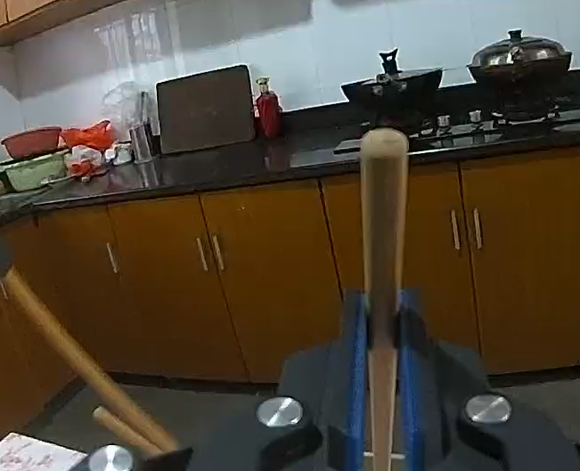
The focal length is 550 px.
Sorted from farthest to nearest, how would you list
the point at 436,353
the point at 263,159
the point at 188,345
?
the point at 188,345 → the point at 263,159 → the point at 436,353

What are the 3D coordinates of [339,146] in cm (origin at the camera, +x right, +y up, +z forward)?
(14.8, 26.6, 161.8)

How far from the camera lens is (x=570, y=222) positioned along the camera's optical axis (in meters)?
1.299

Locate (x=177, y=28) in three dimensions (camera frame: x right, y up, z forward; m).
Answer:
(-0.481, 0.825, 2.101)

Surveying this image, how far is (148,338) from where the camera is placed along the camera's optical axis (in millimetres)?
1914

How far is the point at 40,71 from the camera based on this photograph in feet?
7.960

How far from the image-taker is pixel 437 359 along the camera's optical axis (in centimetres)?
9.6

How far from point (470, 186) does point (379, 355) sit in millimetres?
1323

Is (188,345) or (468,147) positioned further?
(188,345)

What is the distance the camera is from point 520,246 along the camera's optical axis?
1.366 m

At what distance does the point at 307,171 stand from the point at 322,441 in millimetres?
1426

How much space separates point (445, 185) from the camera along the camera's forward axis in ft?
4.518

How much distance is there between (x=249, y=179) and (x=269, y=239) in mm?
185

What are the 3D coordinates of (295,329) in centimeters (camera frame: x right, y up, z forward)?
(1.2, -29.2, 168.6)

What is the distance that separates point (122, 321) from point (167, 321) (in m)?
0.205

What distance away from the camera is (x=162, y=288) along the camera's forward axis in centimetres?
180.2

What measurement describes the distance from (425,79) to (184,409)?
4.429 feet

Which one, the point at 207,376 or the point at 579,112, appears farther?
the point at 207,376

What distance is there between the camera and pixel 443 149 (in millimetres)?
1348

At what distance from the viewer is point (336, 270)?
5.130ft

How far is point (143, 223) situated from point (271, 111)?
64.0 centimetres

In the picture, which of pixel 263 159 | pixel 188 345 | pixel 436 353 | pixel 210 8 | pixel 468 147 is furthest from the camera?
pixel 210 8

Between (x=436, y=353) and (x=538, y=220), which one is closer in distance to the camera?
(x=436, y=353)
